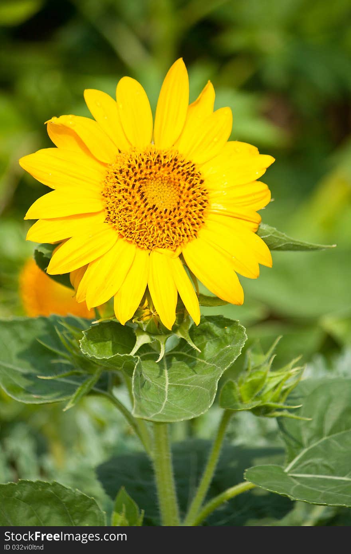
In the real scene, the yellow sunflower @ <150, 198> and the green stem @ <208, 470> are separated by 16.9 centimeters, point to point.
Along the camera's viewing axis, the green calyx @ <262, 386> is 55.6 centimeters out.
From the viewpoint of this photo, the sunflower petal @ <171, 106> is 54.6 centimeters away.
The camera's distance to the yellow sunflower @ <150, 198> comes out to 55.2 centimeters.
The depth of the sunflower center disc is 55.4 centimeters.
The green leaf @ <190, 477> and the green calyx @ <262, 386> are 17.3 centimeters apart.
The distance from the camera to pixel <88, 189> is 53.5 centimeters.
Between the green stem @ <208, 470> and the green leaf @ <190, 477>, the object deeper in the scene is the green leaf.
